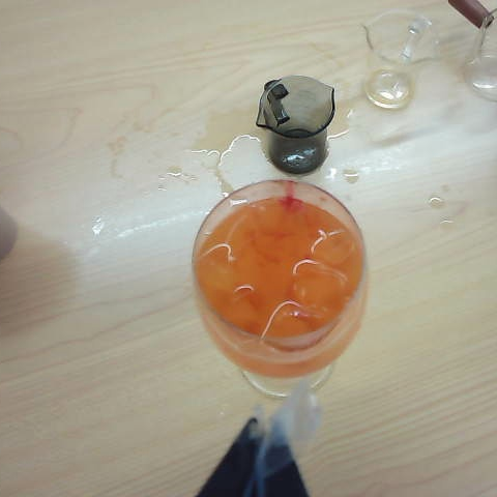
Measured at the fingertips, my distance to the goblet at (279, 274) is 4.0 inches.
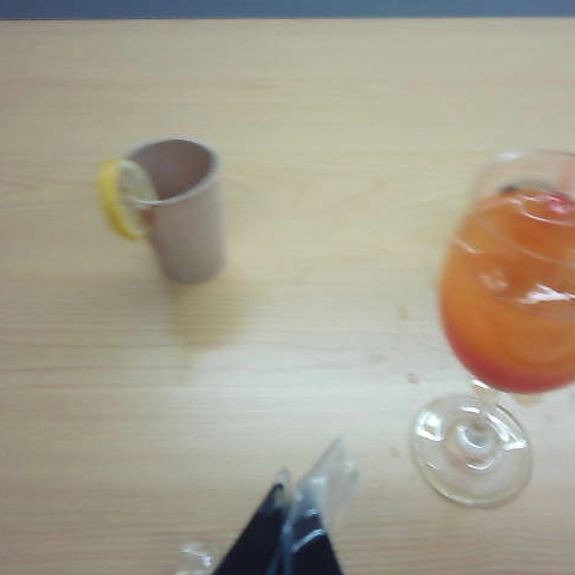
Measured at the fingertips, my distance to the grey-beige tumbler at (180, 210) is 12.3 inches.
